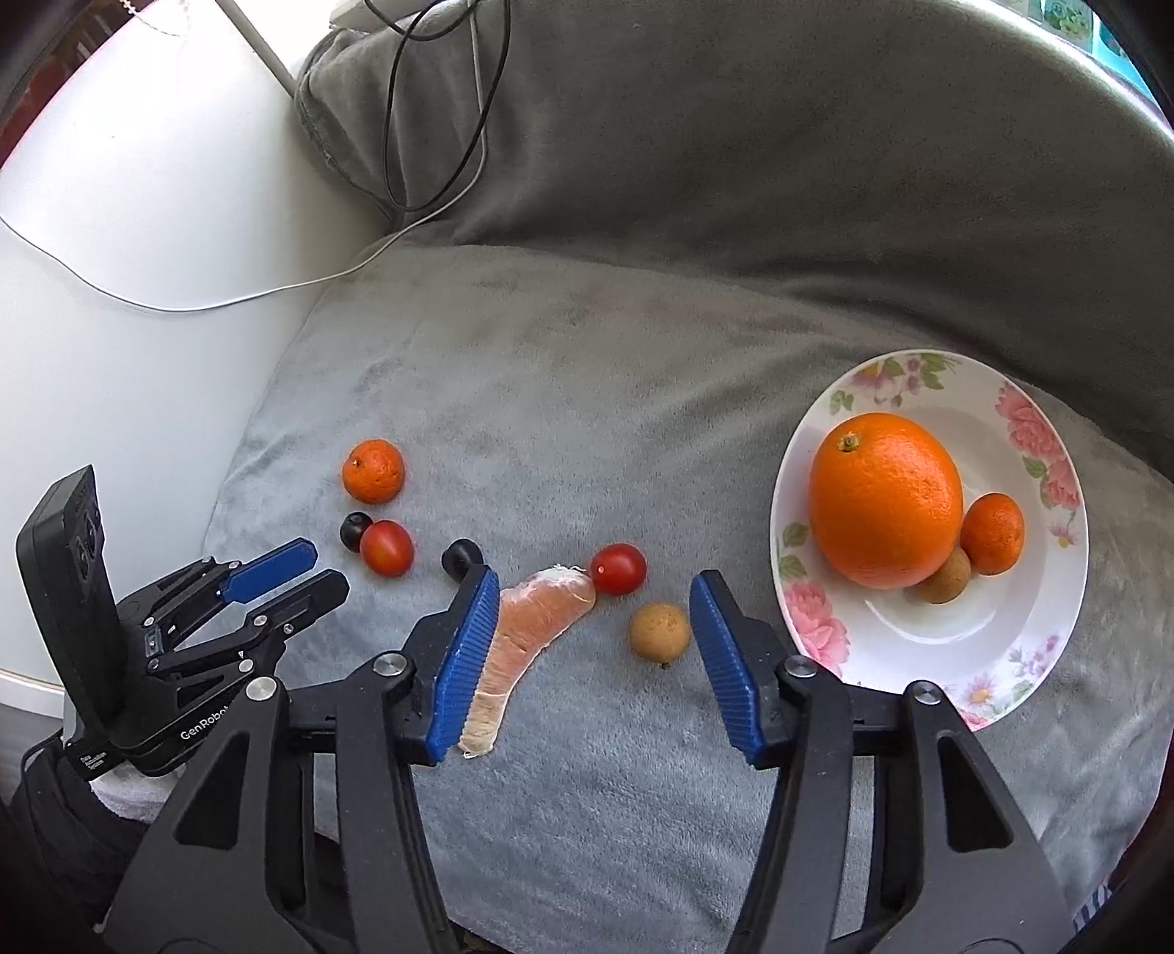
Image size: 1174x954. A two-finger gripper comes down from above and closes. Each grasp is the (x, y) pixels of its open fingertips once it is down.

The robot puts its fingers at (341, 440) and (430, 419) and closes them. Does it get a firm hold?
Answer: No

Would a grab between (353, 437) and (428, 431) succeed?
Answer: No

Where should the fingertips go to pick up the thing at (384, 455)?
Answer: [[336, 486], [429, 461]]

